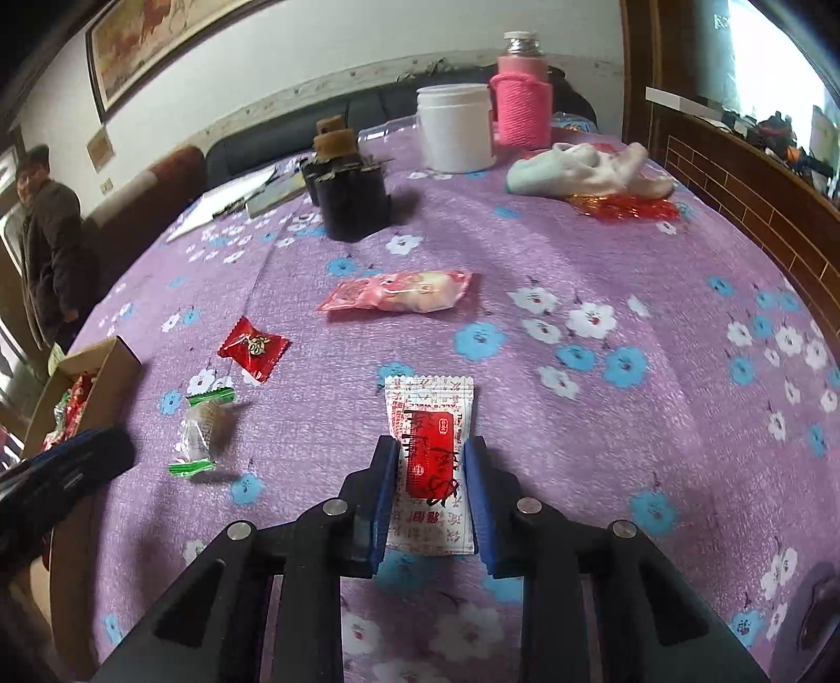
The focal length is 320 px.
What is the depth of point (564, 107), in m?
0.94
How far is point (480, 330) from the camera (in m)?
0.16
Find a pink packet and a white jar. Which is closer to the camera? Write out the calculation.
Pink packet: pixel (430, 290), depth ≈ 16.6 cm
White jar: pixel (453, 114), depth ≈ 26.0 cm
Compare the depths: 16.6 < 26.0
Answer: pink packet
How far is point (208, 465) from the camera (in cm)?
12.4
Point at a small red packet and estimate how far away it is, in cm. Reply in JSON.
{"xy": [255, 349], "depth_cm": 16.8}
